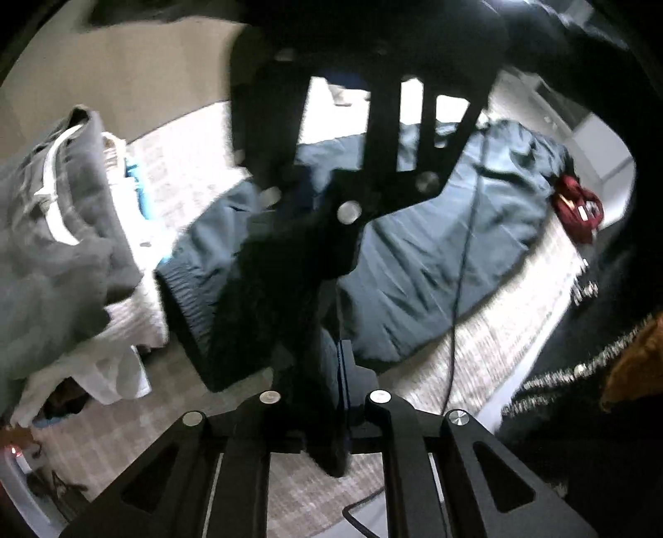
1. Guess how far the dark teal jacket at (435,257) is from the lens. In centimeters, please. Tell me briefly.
26.3 cm or so.
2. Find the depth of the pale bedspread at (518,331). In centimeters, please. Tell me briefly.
32.3 cm, roughly.
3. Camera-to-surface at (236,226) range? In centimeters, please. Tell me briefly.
24.2 cm from the camera.
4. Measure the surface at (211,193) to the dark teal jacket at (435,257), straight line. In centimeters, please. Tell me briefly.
Estimated: 28.1 cm.
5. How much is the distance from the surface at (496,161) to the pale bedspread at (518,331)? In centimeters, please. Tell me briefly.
29.3 cm or so.
